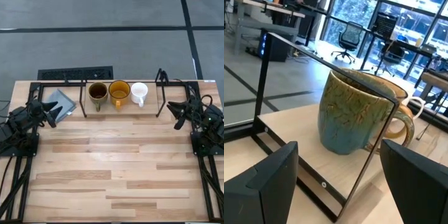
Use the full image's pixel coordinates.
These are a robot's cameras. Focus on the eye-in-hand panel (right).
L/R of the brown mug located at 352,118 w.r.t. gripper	right
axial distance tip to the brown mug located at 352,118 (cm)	15
